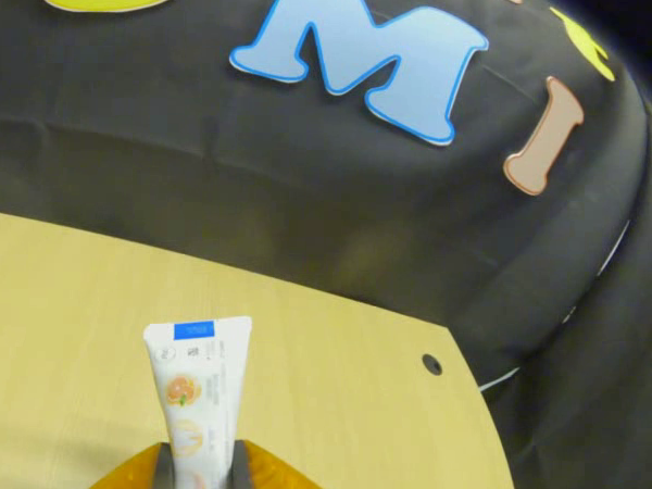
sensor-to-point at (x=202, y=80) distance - 18.9 inches
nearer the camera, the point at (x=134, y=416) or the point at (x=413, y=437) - the point at (x=134, y=416)
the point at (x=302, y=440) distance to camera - 13.9 inches
